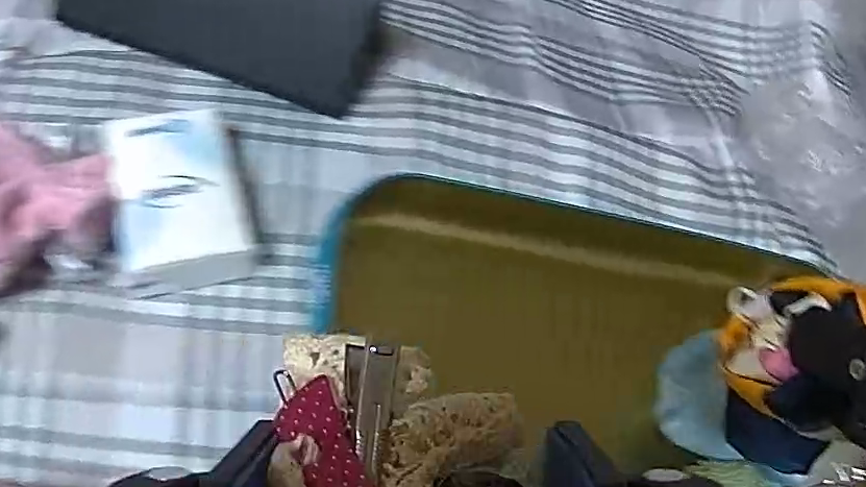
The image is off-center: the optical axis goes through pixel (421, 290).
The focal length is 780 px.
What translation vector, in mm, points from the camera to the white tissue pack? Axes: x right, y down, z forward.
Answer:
[-95, -21, 296]
